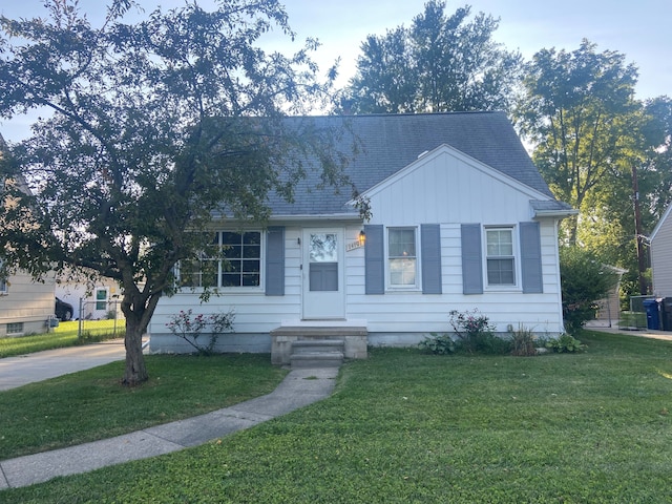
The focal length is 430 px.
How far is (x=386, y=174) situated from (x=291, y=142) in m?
4.97

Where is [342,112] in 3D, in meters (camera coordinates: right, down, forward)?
(0.11, -2.27, 7.09)

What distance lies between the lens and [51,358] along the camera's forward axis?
30.3ft

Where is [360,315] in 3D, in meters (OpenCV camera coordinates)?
(0.54, 1.38, 9.42)

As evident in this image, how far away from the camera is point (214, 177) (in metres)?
5.89

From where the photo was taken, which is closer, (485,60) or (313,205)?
(313,205)

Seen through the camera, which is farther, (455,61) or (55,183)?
(455,61)

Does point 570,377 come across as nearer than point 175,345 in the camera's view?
Yes

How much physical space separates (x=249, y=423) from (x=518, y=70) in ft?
86.3

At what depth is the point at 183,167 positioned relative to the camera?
18.7 ft

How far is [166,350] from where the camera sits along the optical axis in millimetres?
9641

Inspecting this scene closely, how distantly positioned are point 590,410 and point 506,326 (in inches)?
184

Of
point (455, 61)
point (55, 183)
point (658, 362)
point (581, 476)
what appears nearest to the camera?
point (581, 476)

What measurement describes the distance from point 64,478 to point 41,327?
14149 mm

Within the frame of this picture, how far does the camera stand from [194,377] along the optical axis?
6.81 metres

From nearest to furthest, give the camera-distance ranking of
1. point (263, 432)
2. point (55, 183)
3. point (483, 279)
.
point (263, 432)
point (55, 183)
point (483, 279)

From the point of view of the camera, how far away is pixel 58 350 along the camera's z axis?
10750 millimetres

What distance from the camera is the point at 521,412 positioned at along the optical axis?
183 inches

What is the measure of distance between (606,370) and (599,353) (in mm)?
2096

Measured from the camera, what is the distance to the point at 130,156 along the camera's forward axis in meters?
5.45

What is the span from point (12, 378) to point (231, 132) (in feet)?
18.0

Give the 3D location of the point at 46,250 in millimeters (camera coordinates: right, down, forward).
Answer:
(-3713, -20, 5566)

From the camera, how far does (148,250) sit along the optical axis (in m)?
6.15
